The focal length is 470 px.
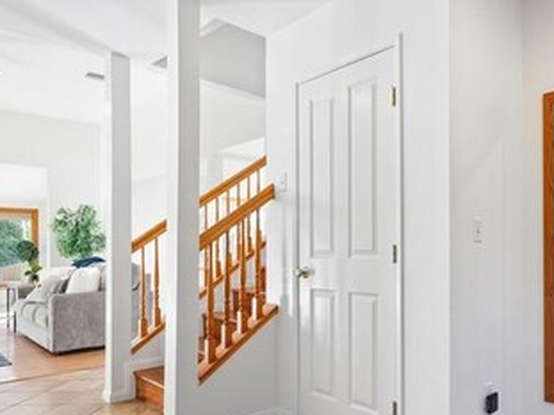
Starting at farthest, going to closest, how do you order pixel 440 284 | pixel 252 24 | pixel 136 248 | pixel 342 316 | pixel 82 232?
1. pixel 82 232
2. pixel 136 248
3. pixel 252 24
4. pixel 342 316
5. pixel 440 284

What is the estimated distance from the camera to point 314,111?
2924 mm

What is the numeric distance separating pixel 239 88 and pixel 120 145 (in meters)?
1.18

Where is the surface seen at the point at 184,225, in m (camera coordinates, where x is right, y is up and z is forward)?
(-0.48, -0.11, 2.84)

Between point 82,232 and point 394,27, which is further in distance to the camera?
point 82,232

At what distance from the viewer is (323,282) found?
9.10ft

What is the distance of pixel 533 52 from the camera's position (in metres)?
2.47

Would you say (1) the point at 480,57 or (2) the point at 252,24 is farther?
(2) the point at 252,24

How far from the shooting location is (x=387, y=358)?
233 centimetres

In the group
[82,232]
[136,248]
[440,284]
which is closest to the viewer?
[440,284]

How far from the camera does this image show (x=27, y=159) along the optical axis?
7778mm

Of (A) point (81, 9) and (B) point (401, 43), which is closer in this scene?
(B) point (401, 43)

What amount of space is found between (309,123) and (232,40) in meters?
1.82

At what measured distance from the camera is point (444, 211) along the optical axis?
2.06 metres

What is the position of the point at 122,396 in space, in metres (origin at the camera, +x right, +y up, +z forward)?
(-1.07, -1.38, 3.67)

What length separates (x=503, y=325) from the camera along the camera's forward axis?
2.29m

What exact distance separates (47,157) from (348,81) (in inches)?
251

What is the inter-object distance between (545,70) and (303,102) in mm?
1426

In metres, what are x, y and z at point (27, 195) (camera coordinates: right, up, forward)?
(-4.24, 0.16, 9.74)

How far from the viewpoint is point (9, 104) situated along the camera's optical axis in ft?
24.1

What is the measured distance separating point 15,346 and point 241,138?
11.2 ft

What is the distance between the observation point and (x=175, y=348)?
2749 mm

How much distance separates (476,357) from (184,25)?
2.45 metres
